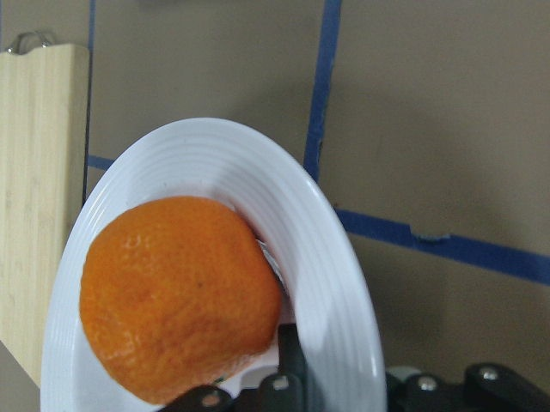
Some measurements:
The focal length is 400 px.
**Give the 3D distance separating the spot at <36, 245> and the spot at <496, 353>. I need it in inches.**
Around 15.5 inches.

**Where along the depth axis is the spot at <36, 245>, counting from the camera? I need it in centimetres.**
That's 38.2 centimetres.

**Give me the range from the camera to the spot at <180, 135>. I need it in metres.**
Around 0.166 metres.

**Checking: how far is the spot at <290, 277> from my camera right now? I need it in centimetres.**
Somewhere near 13.0 centimetres.

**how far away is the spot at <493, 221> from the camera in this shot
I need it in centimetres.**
Looks like 14.7 centimetres.

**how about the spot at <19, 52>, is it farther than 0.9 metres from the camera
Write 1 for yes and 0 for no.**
0

